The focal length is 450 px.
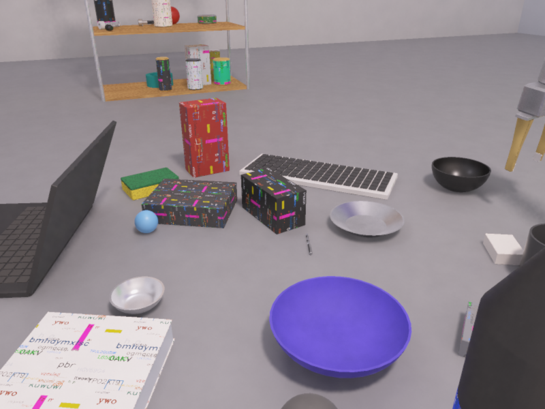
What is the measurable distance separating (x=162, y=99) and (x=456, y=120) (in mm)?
1115

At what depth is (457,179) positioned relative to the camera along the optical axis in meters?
0.954

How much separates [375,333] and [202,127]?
0.642 m

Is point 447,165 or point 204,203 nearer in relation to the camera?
point 204,203

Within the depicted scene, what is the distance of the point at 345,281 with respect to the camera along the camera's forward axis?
2.096ft

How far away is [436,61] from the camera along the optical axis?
2.589 metres

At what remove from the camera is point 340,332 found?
1.963ft

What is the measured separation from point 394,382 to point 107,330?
1.172 feet

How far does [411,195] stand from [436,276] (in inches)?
11.88

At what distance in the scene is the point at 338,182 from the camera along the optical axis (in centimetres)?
101.0

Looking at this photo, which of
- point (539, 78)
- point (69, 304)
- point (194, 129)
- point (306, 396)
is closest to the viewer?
point (306, 396)

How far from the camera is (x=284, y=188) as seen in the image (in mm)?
840

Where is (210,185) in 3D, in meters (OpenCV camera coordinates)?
(-0.129, -0.039, 0.934)

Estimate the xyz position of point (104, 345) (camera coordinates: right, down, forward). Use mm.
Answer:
(-203, 171, 538)

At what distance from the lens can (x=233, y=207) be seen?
0.932 meters

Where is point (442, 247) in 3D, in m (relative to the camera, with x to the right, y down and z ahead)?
(0.302, 0.077, 0.793)

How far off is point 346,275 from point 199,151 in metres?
0.509

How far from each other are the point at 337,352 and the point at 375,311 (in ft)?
0.277

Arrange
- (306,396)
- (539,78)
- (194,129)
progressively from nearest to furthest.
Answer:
1. (306,396)
2. (539,78)
3. (194,129)

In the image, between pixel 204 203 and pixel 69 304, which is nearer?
pixel 69 304

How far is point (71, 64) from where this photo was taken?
2.578 metres

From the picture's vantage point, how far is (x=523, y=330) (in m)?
0.257
